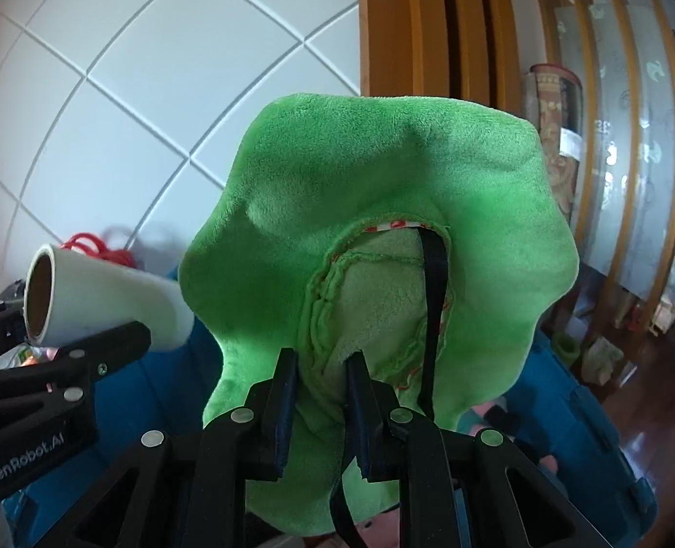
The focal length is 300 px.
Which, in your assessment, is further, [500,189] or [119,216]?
[119,216]

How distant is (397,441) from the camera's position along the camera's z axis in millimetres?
70

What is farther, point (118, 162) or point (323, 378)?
point (118, 162)

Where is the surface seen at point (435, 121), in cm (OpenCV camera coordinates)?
(3.5, -5.3, 9.1)

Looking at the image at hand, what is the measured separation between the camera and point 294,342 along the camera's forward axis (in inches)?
4.74

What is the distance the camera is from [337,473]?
0.333 feet

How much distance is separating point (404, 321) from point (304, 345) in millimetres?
40

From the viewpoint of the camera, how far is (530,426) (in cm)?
19.4

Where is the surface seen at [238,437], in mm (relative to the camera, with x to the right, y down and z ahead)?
(-24, 41, 64)

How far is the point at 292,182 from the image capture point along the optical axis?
10.5 cm

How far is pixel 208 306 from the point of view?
13.2 cm

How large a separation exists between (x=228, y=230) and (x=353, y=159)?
5.8 cm

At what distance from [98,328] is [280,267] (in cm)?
8.5

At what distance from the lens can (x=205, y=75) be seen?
1.816ft

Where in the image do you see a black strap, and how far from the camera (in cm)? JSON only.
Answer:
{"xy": [435, 288], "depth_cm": 11.5}

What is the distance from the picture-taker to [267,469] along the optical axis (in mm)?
61
